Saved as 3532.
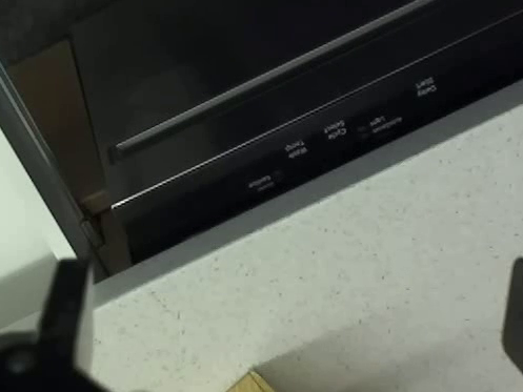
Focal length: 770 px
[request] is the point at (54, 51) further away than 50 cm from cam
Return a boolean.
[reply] true
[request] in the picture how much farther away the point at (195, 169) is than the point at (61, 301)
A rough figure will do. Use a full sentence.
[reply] Relative to the point at (61, 301), the point at (195, 169) is further back by 39 cm.
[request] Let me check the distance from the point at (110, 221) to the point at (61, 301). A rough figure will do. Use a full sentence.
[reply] The 3D distance between the point at (110, 221) and the point at (61, 301) comes to 45 cm.
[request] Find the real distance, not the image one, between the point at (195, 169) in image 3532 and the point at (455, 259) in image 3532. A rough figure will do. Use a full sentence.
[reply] As the crow flies, the point at (195, 169) in image 3532 to the point at (455, 259) in image 3532 is 18 cm.
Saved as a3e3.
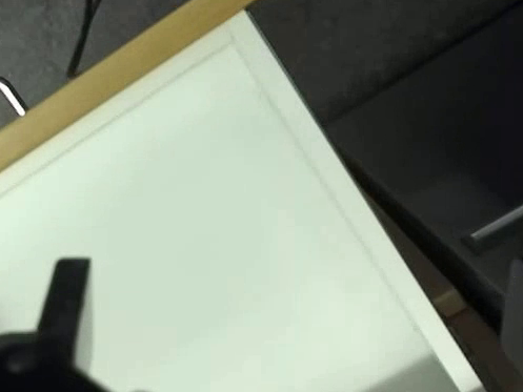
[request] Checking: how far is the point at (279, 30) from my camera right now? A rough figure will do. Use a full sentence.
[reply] The distance between the lens and the point at (279, 30) is 118 cm.
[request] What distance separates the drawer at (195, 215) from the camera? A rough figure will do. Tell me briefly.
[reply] The drawer at (195, 215) sits 52 cm from the camera.
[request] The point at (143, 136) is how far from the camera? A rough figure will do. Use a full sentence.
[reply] From the viewpoint of this photo, the point at (143, 136) is 50 cm away.
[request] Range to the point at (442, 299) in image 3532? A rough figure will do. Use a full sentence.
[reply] The depth of the point at (442, 299) in image 3532 is 53 cm.
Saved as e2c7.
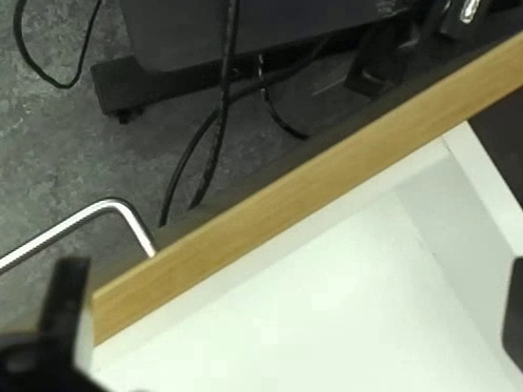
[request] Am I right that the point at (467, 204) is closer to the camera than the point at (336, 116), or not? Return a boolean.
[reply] true
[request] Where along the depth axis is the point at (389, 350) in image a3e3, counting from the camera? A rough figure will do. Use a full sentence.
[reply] From where the picture was taken, the point at (389, 350) in image a3e3 is about 55 cm away.
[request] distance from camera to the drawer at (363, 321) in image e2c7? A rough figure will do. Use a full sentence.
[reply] The distance between the lens and the drawer at (363, 321) in image e2c7 is 41 cm.
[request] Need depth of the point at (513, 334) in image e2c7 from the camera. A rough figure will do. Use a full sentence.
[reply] From where the picture was taken, the point at (513, 334) in image e2c7 is about 17 cm away.
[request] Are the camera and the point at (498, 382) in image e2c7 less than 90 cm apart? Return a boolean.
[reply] true
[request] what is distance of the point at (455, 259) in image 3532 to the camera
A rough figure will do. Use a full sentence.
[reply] The depth of the point at (455, 259) in image 3532 is 52 cm.
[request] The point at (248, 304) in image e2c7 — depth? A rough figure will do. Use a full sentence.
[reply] Measured from the camera, the point at (248, 304) in image e2c7 is 40 cm away.
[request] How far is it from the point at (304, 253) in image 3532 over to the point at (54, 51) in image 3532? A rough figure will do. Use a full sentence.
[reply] From the point at (304, 253) in image 3532 to the point at (54, 51) in image 3532 it is 76 cm.
